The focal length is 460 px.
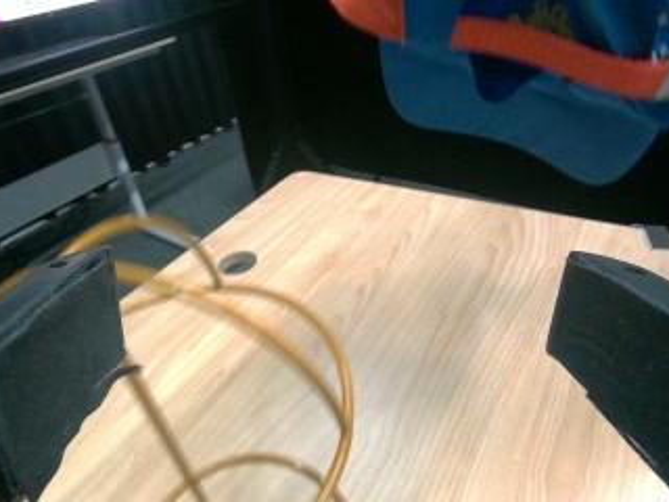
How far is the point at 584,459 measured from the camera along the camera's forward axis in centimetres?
33.3

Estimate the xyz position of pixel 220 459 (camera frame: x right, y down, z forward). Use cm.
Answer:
(-9.1, 16.5, 35.3)

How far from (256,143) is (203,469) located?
1419mm

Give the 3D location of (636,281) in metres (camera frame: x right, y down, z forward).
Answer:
(0.050, 0.005, 0.080)

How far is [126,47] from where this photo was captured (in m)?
1.122

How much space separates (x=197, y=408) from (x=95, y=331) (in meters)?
0.350

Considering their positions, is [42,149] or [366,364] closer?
[366,364]

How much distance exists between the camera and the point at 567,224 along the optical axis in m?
0.565

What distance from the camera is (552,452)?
33.8cm

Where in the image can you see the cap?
[540, 95]

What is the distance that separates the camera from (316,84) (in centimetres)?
174.7

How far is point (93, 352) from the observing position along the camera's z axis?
0.247ft

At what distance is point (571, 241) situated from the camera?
539 mm

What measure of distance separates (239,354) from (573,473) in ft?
0.944

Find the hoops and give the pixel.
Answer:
(289, 314)

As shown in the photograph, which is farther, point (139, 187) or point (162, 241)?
point (139, 187)

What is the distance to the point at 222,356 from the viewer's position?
1.453ft

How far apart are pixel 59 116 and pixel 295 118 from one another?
1.017m

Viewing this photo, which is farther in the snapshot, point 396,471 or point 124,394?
point 124,394
